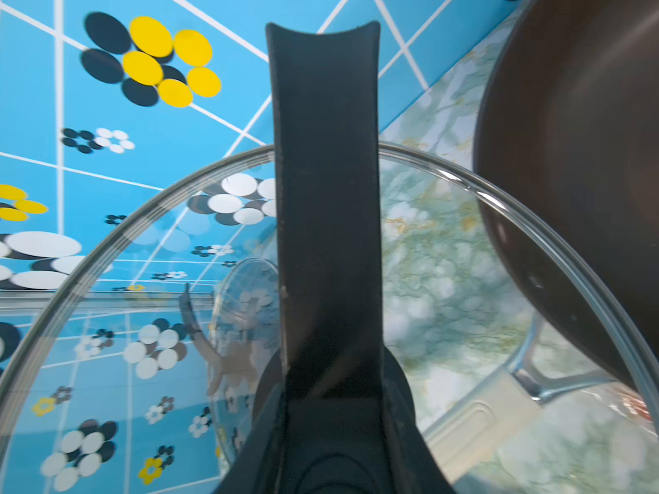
### Work out how far the spot at pixel column 486, row 197 is from the camera's viewpoint.
Estimated at 13.6 cm.

### Pick the nearer of the dark brown frying pan at column 595, row 171 and the spot at pixel column 38, row 149.
Closer: the dark brown frying pan at column 595, row 171

### I want to know how far the dark brown frying pan at column 595, row 171 is from the spot at pixel column 38, row 149.
roughly 57.7 cm

### Guess how far the spot at pixel column 439, row 296 is from the lens.
Estimated at 31.6 cm.

### Of the spot at pixel column 572, row 461 and the spot at pixel column 309, row 176, which sits deeper in the scene?
I think the spot at pixel column 572, row 461.

### How far from the camera would you say the spot at pixel column 123, row 399 is?
Estimated at 64.6 cm.

### What is the distance between the camera and the spot at pixel column 604, row 353?
Depth: 16.6 cm.

